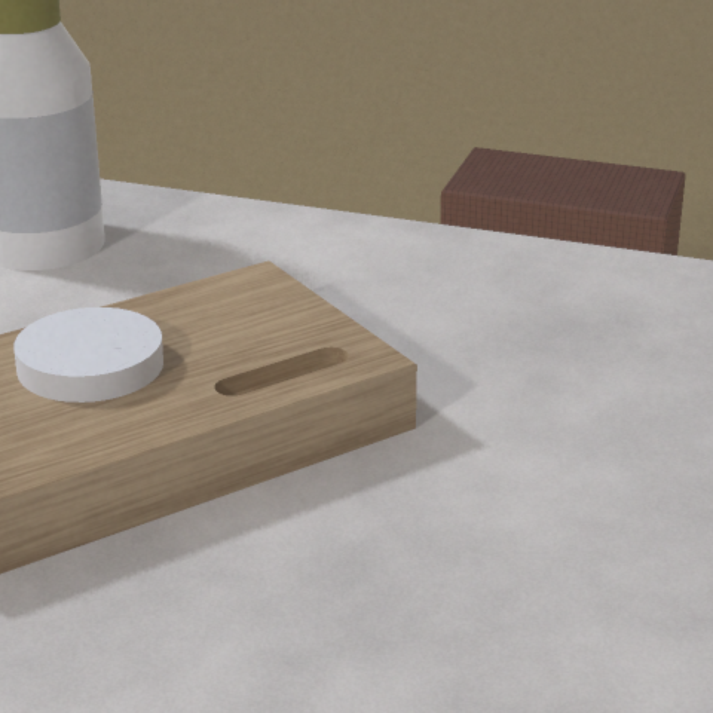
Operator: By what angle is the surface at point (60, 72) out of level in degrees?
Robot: 61 deg
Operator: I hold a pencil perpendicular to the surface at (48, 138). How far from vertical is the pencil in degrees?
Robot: 90 deg
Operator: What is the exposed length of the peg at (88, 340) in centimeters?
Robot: 0.9 cm
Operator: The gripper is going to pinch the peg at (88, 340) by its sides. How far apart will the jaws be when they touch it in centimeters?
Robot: 4.4 cm
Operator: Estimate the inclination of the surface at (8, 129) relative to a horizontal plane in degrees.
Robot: 90 deg
